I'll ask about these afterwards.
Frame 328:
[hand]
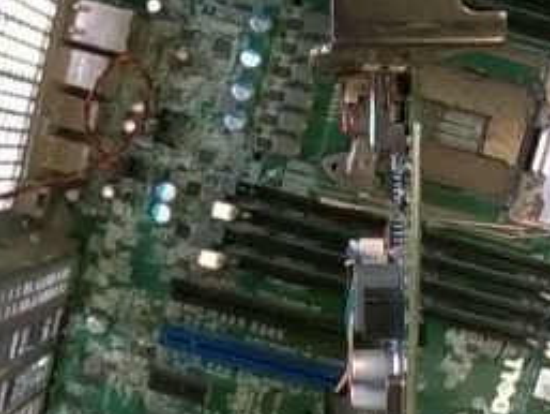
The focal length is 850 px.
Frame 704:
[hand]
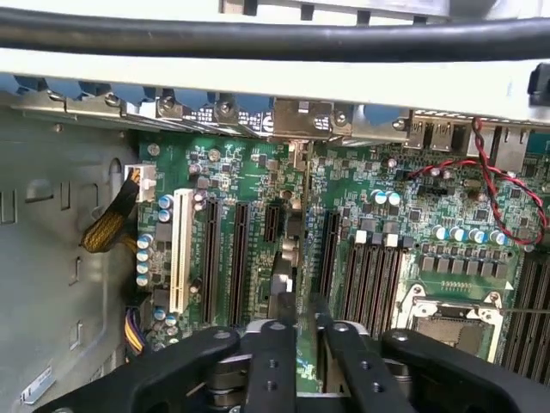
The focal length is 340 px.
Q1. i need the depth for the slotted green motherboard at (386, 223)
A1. 23.2 centimetres

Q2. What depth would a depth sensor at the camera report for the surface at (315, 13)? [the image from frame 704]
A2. 23.3 centimetres

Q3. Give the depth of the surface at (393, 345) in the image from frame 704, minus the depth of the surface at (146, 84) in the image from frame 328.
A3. -26.1 centimetres

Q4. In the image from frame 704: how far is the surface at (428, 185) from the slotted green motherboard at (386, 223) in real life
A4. 3.8 centimetres

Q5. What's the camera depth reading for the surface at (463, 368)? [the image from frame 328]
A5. 35.7 centimetres

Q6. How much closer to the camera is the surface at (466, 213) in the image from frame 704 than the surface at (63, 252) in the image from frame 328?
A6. 10.7 centimetres

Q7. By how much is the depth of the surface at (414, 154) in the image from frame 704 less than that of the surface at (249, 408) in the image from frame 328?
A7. 13.9 centimetres

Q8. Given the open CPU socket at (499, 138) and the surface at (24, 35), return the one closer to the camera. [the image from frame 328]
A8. The surface at (24, 35)

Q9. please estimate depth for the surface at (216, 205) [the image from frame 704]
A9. 22.9 centimetres

